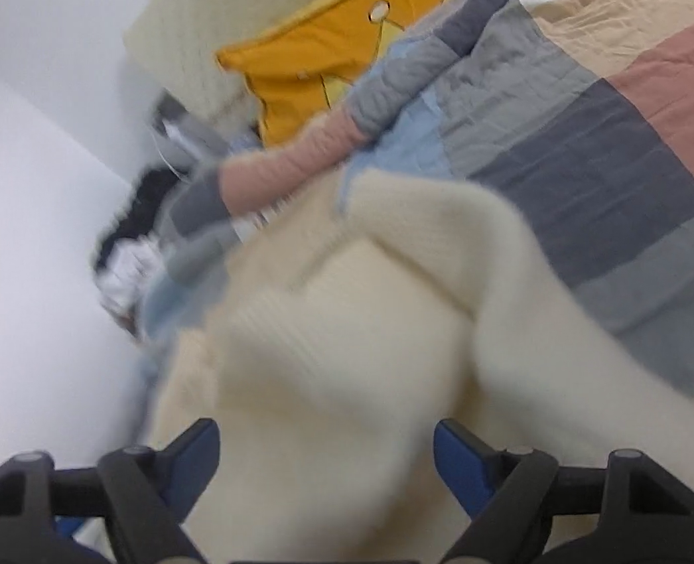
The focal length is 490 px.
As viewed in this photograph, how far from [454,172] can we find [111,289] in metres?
1.08

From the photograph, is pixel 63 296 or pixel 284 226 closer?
pixel 284 226

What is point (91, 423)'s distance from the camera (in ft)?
3.82

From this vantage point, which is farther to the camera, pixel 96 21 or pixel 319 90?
pixel 96 21

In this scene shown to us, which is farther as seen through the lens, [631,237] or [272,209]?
[272,209]

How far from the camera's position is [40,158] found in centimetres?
133.7

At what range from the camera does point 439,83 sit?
0.59m

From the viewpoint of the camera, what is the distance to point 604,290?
0.24m

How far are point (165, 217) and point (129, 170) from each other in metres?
0.81

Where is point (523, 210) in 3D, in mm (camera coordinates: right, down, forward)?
(127, -52, 337)

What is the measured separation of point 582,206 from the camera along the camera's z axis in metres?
0.29

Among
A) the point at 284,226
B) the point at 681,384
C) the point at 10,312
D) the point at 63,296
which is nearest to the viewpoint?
the point at 681,384

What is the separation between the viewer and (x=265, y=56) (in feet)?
3.10

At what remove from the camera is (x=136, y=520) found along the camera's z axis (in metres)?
0.06

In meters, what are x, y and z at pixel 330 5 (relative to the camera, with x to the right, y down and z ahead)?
(-0.029, -0.556, 0.878)

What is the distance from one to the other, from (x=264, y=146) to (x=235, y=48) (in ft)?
0.79

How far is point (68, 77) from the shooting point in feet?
4.24

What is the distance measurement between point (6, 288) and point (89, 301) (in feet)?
0.85

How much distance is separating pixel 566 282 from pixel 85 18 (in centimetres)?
147.7

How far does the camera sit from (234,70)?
1.00 metres

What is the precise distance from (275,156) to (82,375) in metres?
0.90

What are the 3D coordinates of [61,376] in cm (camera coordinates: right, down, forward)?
(-76.9, 24.7, 114.9)

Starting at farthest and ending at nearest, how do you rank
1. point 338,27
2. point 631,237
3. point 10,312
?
point 10,312
point 338,27
point 631,237
